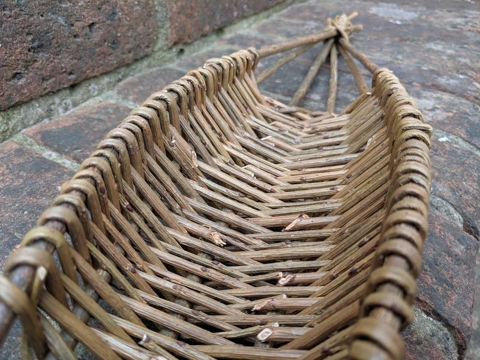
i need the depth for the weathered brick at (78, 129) Approximately 0.589 meters.
